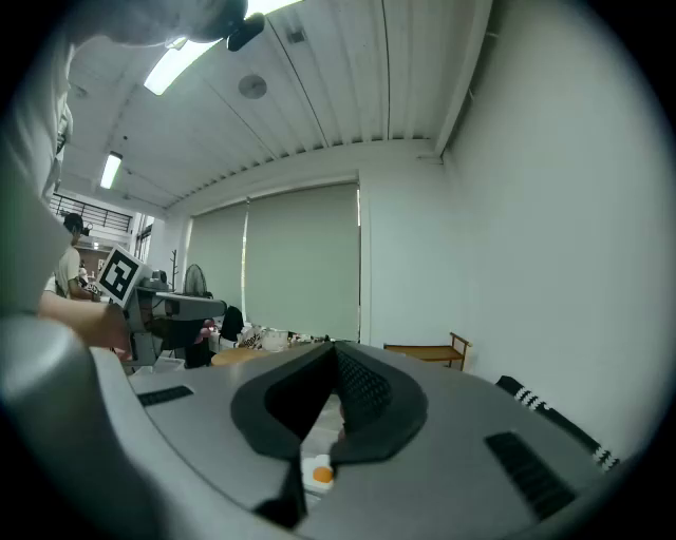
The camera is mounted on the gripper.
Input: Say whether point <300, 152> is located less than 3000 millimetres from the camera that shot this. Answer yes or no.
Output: yes
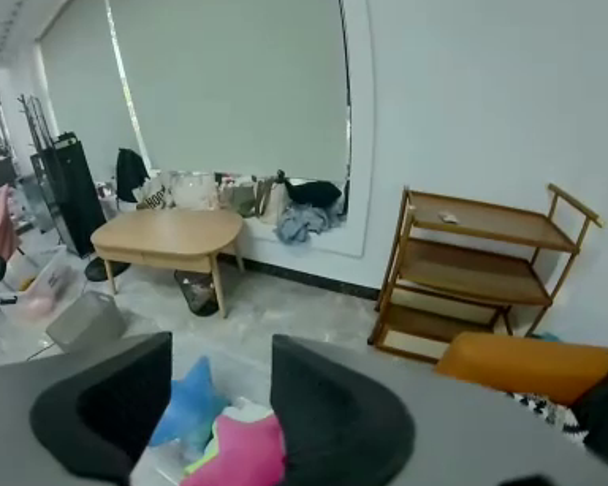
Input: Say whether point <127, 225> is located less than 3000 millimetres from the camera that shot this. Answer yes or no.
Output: yes
